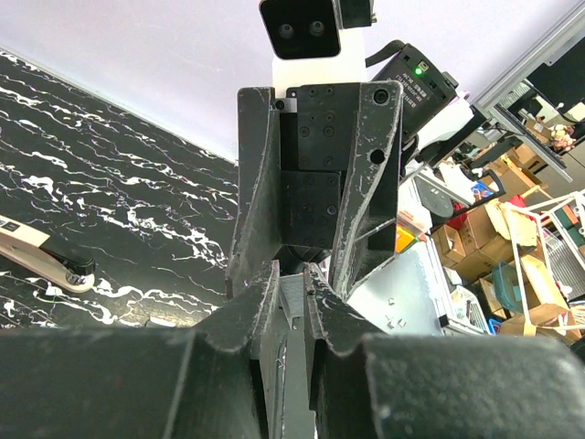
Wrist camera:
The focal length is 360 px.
Between the surface at (313, 101) and the surface at (158, 61), the lens is nearest to the surface at (313, 101).
The range from the camera to the surface at (415, 77) is two hundred fifty-three millimetres.
Of the surface at (10, 230) and the surface at (187, 174), the one in front from the camera's view is the surface at (10, 230).
The camera is separated from the surface at (452, 36) by seven hundred five millimetres.
The surface at (15, 42) lies at roughly six hundred eighty-seven millimetres from the camera.
